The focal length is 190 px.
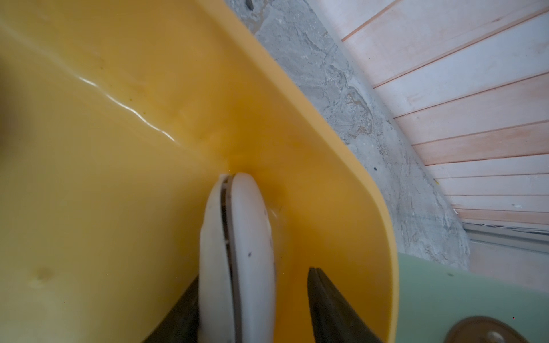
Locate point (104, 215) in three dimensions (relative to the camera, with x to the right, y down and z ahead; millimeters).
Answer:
(-66, 18, 80)

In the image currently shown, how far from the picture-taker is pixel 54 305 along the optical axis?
0.071m

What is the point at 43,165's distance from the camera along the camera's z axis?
70mm

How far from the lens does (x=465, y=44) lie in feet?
0.593

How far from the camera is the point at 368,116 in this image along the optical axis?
0.210 metres

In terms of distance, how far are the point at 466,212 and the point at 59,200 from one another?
2.057 ft

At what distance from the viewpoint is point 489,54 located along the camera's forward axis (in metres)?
0.181

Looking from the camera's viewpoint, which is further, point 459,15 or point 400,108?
point 400,108

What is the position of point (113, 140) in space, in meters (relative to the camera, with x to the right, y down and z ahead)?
(-0.064, -0.011, 0.082)

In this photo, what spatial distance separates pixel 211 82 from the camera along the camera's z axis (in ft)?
0.227

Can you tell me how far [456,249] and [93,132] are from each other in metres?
0.549

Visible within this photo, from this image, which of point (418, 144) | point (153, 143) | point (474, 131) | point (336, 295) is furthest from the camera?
point (418, 144)

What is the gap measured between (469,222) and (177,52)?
0.657 meters

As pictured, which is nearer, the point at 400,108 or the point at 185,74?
the point at 185,74

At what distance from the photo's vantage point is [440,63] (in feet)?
0.655

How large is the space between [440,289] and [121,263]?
0.195 metres

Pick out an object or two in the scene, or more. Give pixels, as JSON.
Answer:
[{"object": "white mouse", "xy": [237, 252]}]

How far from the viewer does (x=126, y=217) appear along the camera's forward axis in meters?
0.084
